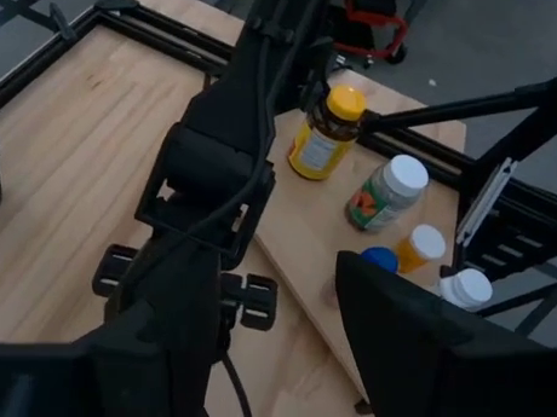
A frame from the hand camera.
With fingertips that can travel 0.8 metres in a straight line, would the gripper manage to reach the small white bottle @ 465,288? yep
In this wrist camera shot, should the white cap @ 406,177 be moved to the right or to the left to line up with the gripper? left
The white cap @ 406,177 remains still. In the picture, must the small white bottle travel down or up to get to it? up
